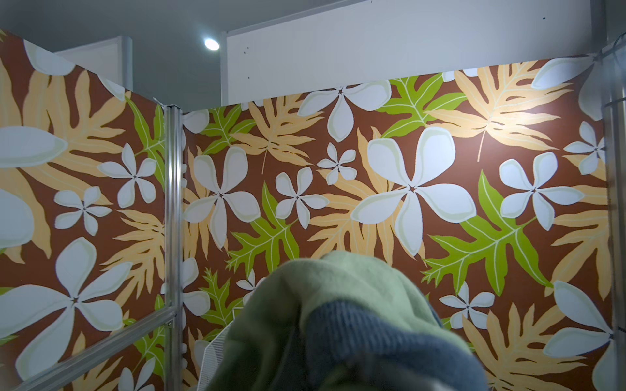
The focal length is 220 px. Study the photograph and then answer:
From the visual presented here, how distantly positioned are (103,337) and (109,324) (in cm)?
2.4

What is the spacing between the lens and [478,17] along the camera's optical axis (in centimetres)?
54.1

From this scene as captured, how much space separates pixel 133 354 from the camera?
0.545 meters

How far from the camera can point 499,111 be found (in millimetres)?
466

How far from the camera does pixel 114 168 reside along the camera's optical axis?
50.6 centimetres

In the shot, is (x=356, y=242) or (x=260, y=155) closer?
(x=356, y=242)

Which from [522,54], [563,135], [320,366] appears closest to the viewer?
[320,366]

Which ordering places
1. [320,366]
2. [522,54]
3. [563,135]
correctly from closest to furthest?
[320,366]
[563,135]
[522,54]

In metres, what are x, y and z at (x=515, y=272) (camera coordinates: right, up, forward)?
(0.424, -0.155, 0.456)

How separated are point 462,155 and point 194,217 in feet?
2.346

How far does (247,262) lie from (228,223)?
0.378 ft

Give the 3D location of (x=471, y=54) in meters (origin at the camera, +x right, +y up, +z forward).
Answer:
(0.396, 0.323, 0.544)

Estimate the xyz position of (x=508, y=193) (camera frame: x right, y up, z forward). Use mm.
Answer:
(414, 0, 460)

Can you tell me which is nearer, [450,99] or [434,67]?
[450,99]

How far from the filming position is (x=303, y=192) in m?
0.563

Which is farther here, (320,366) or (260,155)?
(260,155)

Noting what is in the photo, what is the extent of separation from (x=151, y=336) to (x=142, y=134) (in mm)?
506

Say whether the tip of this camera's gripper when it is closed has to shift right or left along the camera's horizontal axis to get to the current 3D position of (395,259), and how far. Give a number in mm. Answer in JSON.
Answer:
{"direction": "right", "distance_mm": 196}

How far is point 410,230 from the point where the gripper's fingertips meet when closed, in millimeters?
467

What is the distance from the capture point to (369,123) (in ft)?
1.720

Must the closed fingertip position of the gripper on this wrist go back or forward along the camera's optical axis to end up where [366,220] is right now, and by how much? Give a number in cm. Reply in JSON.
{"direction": "forward", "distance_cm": 43.0}

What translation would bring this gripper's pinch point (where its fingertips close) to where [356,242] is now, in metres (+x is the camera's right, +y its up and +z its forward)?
(0.108, -0.060, 0.436)

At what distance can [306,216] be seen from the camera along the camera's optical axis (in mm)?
561

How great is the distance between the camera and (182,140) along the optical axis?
66.5 cm

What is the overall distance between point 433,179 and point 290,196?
0.339m

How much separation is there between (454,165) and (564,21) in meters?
0.396

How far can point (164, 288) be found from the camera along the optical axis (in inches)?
24.92
